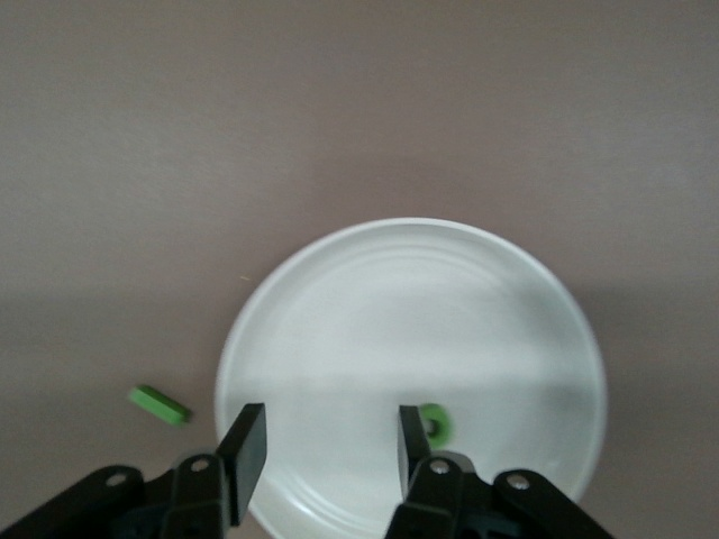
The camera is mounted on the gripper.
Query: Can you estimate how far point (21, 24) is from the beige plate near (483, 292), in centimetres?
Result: 28.8
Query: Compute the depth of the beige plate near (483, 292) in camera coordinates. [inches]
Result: 9.2
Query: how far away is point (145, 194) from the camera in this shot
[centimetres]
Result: 24.0
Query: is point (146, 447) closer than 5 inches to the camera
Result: nope
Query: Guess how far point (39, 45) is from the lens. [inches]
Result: 9.2
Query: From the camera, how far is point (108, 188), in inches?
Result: 9.4
